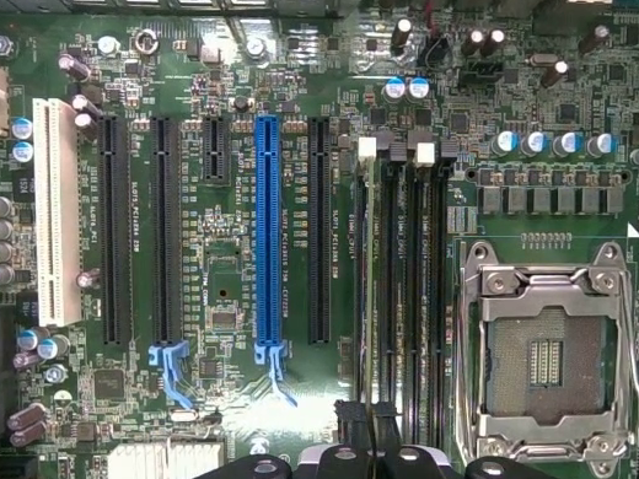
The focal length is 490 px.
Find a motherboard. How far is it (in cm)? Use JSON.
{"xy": [253, 226], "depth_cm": 20.0}
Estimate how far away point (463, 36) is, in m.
0.20
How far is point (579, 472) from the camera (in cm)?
21.1
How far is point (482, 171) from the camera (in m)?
0.20
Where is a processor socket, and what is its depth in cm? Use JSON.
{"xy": [548, 389], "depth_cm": 20.6}
